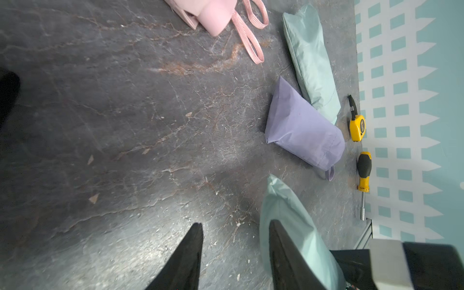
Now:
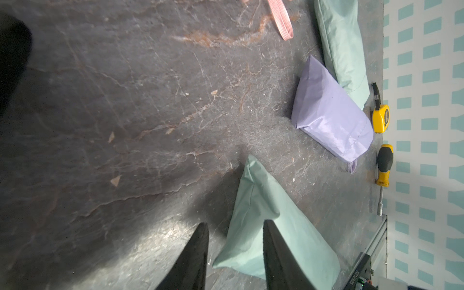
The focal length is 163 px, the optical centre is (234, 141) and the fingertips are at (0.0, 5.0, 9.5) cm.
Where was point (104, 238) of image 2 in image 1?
[82, 252]
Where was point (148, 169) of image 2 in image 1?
[125, 186]
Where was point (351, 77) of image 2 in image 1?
[320, 94]
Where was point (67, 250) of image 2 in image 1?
[46, 264]
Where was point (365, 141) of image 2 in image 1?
[337, 151]
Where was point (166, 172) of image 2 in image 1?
[142, 188]
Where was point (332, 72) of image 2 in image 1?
[303, 90]
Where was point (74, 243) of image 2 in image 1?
[53, 257]
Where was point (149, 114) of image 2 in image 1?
[126, 137]
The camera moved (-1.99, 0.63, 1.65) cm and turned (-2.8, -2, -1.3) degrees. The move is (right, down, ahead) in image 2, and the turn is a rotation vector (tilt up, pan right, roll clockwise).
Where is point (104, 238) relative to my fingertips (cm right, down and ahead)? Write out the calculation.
In image 1: (82, 252)
Lens distortion: small
Corrected for the turn = (82, 252) rotated by (2.8, 2, 1.3) degrees = (94, 234)
Shift in x = 94 - 104 = -10 px
Pixels from centre = 94 - 234 = -140 px
Depth = (focal length × move right - pixels from centre × move ahead) / shift = (163 × (-1.99) - (-140) × 1.65) / (-10) = (-324.37 - (-231)) / (-10) = -93.37 / (-10) = 9.3 cm
Right of the camera ≈ -7.4 cm
Down from the camera ≈ 5.3 cm
From the fingertips = (right, down, depth) - fingertips = (-7.4, 5.3, 9.3) - (0.0, 5.0, 9.5) = (-7.4, 0.3, -0.2) cm
If I closed now, would that point be between the fingertips? no
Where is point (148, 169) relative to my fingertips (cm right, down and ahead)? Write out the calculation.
In image 1: (125, 186)
Lens distortion: small
Corrected for the turn = (125, 186) rotated by (2.8, 2, 1.3) degrees = (133, 174)
Shift in x = 133 - 148 = -15 px
Pixels from centre = 133 - 234 = -101 px
Depth = (focal length × move right - pixels from centre × move ahead) / shift = (163 × (-1.99) - (-101) × 1.65) / (-15) = (-324.37 - (-166.65)) / (-15) = -157.72 / (-15) = 10.5 cm
Right of the camera = (x - centre x) × depth / focal length = (148 - 234) × 10.5 / 163 = -5.5 cm
Down from the camera = (y - centre y) × depth / focal length = (169 - 141) × 10.5 / 163 = 1.8 cm
From the fingertips = (right, down, depth) - fingertips = (-5.5, 1.8, 10.5) - (0.0, 5.0, 9.5) = (-5.5, -3.2, 1.0) cm
If I closed now, would that point be between the fingertips? no
